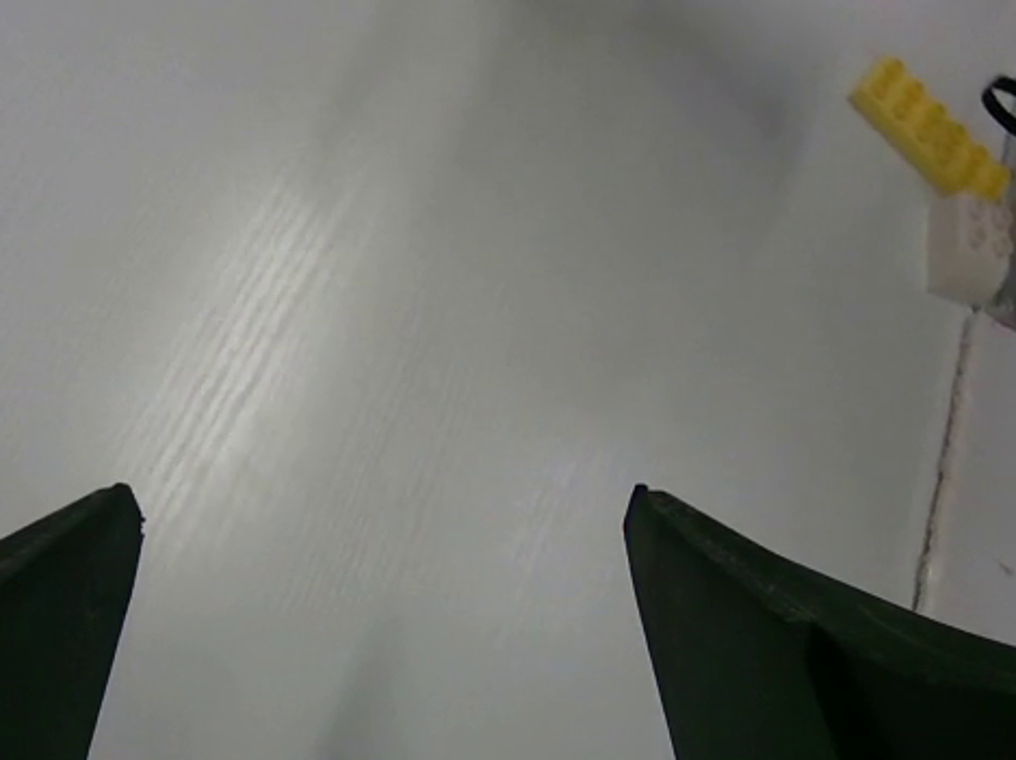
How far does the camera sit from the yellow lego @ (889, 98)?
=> Somewhere near 43.3 cm.
